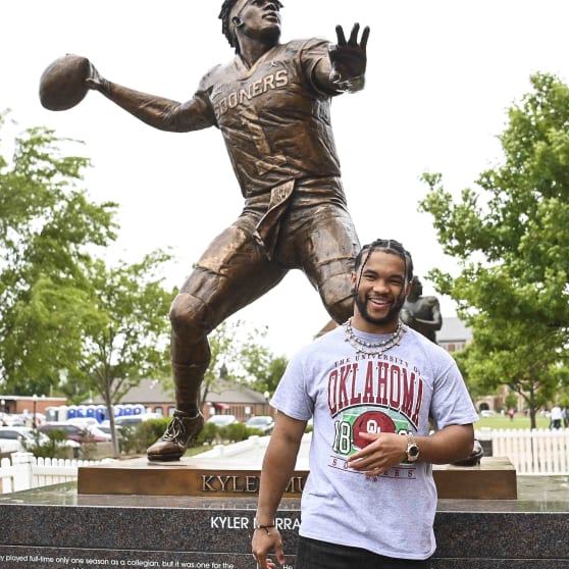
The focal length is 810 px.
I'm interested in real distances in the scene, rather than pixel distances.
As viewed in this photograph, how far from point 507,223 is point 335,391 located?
534 inches

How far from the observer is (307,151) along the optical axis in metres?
4.60

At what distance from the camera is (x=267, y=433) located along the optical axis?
35.7m

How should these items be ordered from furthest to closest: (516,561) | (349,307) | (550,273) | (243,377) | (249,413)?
(249,413), (243,377), (550,273), (349,307), (516,561)

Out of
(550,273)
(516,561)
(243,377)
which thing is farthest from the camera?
(243,377)

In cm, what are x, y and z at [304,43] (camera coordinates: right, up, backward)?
(11, 135, -454)

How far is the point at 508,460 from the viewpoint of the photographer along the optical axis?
4649 millimetres

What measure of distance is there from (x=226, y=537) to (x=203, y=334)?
4.18 ft

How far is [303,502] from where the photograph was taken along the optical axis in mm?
2544

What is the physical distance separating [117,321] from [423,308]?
19.4m

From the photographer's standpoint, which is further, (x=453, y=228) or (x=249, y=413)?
(x=249, y=413)

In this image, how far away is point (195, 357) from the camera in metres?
4.65

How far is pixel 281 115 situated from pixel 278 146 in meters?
0.17

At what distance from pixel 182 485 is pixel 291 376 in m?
1.93

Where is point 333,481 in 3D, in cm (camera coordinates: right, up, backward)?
(15, -59, -243)

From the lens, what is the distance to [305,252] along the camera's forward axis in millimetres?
4510

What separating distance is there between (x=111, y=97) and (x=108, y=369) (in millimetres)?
22177

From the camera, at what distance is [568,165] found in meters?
13.9

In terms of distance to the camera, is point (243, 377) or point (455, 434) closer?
point (455, 434)

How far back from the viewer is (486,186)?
15796 millimetres

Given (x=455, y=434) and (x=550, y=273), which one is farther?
(x=550, y=273)

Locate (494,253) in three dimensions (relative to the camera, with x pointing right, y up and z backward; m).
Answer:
(4.03, 0.60, -15.59)

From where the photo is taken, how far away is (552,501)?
3.89m
